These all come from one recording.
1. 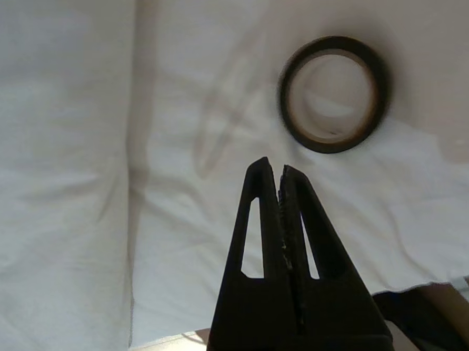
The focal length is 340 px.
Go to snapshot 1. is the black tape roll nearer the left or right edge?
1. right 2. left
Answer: 1
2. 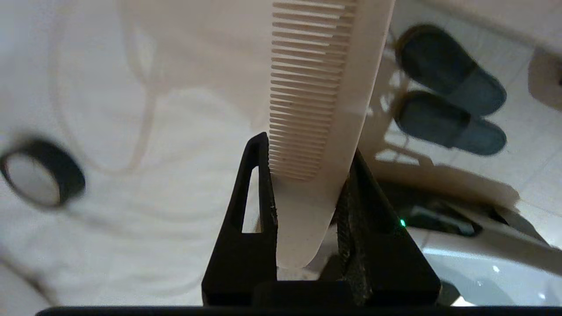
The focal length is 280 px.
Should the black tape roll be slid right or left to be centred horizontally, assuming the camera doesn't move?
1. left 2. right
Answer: 2
